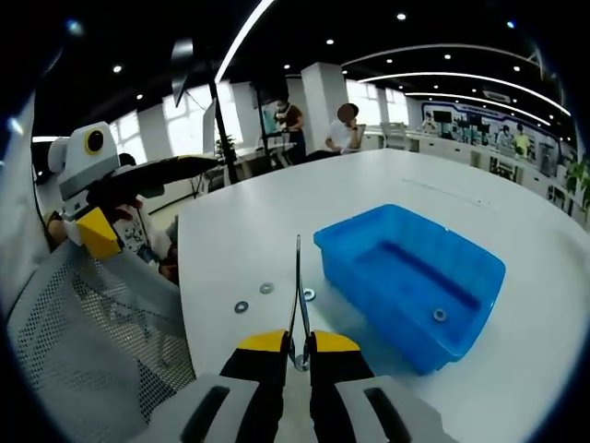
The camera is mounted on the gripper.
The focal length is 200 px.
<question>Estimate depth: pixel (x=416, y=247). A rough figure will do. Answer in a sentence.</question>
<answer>From where the picture was taken, pixel (x=416, y=247) is about 198 mm away.</answer>
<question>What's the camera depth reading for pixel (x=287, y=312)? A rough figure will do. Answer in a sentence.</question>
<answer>Measured from the camera, pixel (x=287, y=312) is 176 mm away.</answer>
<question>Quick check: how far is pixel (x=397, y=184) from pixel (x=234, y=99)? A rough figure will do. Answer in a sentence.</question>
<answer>As the crow flies, pixel (x=397, y=184) to pixel (x=234, y=99) is 4451 mm.</answer>
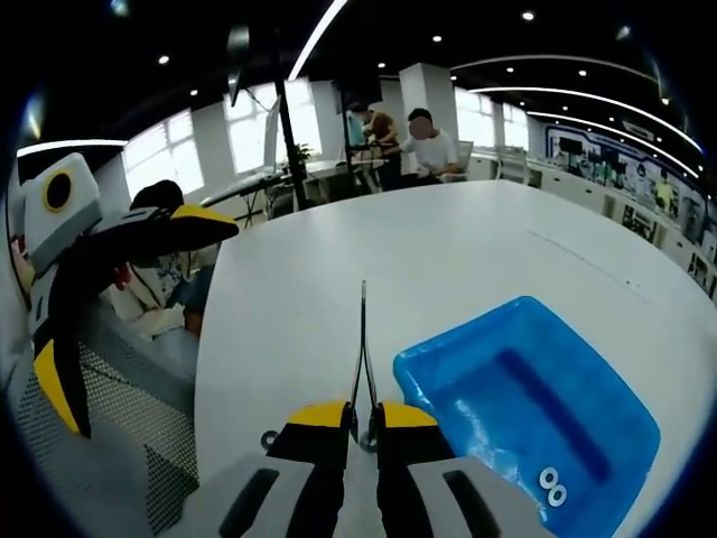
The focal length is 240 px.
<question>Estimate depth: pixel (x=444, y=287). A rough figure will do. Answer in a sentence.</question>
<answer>From where the picture was taken, pixel (x=444, y=287) is about 255 mm away.</answer>
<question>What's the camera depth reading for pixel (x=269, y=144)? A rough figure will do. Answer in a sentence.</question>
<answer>Measured from the camera, pixel (x=269, y=144) is 642 mm away.</answer>
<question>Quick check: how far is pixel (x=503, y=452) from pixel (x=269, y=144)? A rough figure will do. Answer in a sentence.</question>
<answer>As the crow flies, pixel (x=503, y=452) to pixel (x=269, y=144) is 888 mm.</answer>
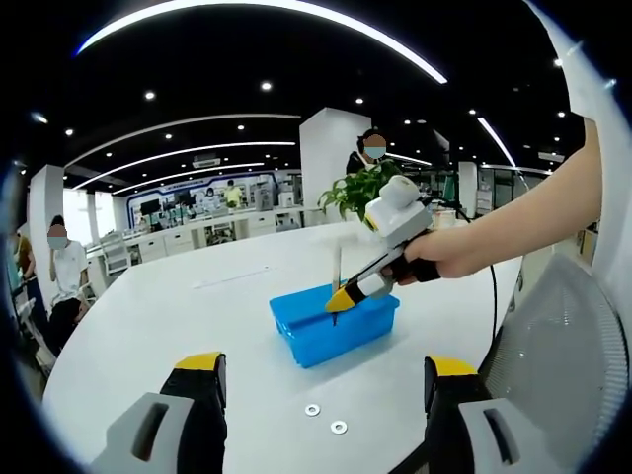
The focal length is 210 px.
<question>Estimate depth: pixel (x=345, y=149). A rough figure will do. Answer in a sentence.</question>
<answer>From where the picture was taken, pixel (x=345, y=149) is about 2996 mm away.</answer>
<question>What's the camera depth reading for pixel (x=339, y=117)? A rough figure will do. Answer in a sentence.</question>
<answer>Measured from the camera, pixel (x=339, y=117) is 2820 mm away.</answer>
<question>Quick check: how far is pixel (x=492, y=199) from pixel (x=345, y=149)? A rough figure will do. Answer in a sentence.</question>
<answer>As the crow flies, pixel (x=492, y=199) to pixel (x=345, y=149) is 4734 mm.</answer>
